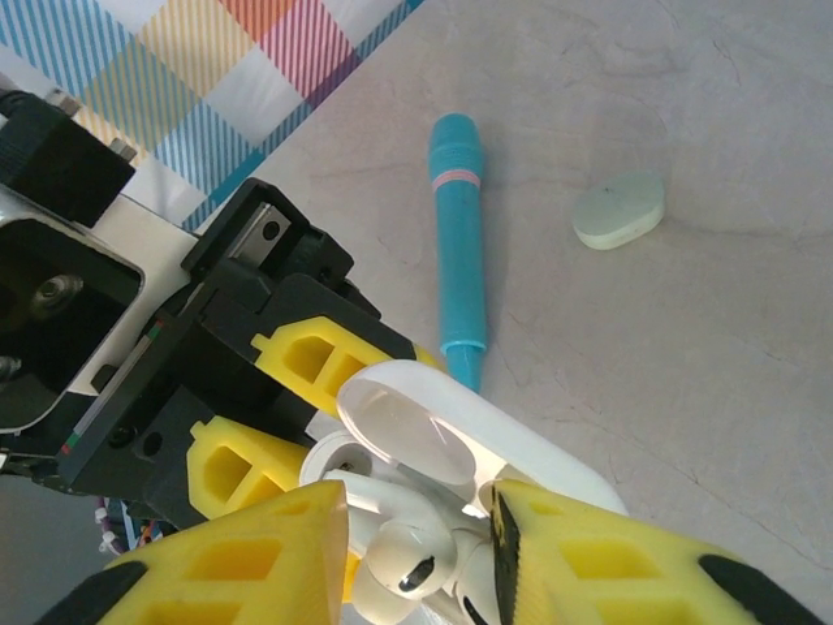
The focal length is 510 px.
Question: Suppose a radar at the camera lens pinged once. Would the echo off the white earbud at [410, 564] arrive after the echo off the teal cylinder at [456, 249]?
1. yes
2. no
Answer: 2

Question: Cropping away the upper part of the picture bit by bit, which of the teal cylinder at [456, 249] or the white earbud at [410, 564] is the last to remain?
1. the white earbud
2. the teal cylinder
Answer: 1

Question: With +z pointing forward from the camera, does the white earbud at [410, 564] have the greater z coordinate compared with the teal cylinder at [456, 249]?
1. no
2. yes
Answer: 1

